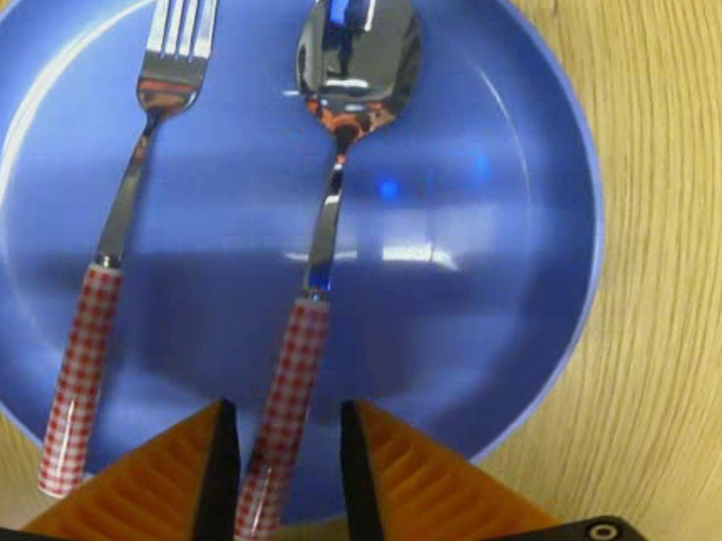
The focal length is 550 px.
Q: In the actual world, the spoon at x=330, y=203 is how far from the spot at pixel x=106, y=528? Measure in m.
A: ~0.118 metres
Q: From this vantage point, how far off is the blue plate at x=495, y=237? Measure in m.
A: ~0.164 metres
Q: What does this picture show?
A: A gripper with orange and black fingers is over a blue plate holding a fork and a spoon with red and white checkered handles, on a wooden surface.
Q: Give me the depth of the spot at pixel x=632, y=374. Measure in m.
A: ~0.189 metres
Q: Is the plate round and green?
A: No, it's round but blue.
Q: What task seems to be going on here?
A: The gripper seems to be picking up or placing the spoon on the plate.
